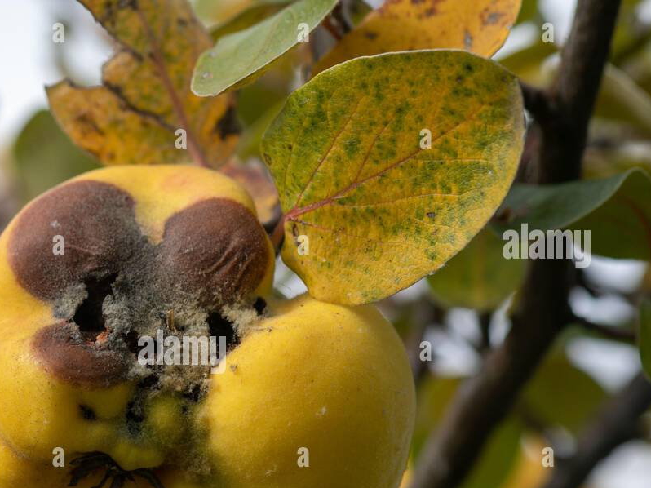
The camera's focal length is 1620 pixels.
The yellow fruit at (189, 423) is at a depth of 31 cm.
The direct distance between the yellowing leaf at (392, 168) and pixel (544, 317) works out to 9 cm.
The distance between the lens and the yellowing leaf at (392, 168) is 31 cm.
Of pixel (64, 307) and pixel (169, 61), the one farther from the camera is pixel (169, 61).
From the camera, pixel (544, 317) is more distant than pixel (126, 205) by 6 cm.
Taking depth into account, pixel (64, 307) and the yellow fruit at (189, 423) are 3 cm apart.
